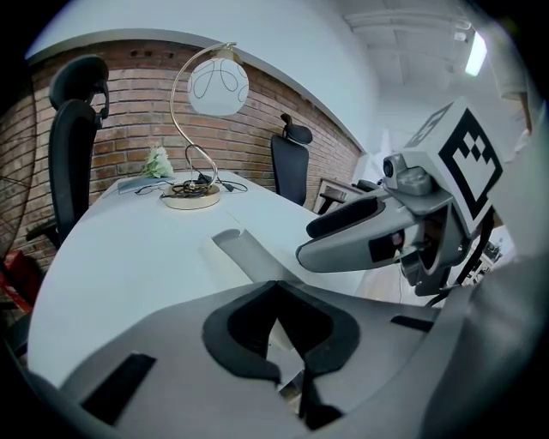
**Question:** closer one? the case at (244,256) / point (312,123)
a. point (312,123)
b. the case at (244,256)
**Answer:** b. the case at (244,256)

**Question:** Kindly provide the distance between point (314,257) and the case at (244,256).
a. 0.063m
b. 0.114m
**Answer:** b. 0.114m

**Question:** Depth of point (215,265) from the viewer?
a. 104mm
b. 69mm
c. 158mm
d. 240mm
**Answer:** c. 158mm

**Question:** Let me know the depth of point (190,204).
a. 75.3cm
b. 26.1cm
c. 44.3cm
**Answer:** b. 26.1cm

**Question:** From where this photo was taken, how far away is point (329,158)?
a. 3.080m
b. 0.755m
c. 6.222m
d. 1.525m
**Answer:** d. 1.525m

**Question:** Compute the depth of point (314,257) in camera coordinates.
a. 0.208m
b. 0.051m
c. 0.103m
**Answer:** c. 0.103m

